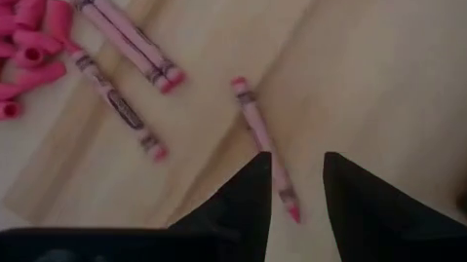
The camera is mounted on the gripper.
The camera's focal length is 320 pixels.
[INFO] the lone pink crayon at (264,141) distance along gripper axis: 7.2cm.
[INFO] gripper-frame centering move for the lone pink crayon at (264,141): 1.4cm to the left, 2.4cm down.
